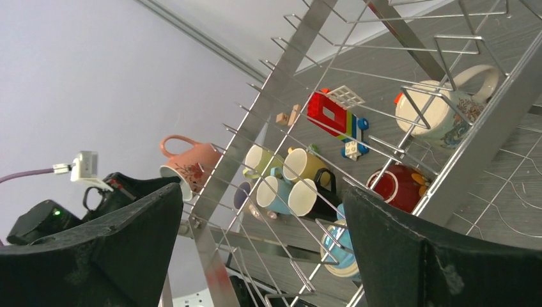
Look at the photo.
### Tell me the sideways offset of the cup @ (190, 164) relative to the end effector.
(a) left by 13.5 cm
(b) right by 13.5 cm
(a)

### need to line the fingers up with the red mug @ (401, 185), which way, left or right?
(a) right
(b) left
(a)

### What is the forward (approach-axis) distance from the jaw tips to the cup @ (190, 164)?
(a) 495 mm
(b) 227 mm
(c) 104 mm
(b)

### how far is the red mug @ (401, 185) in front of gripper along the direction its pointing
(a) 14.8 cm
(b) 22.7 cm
(a)

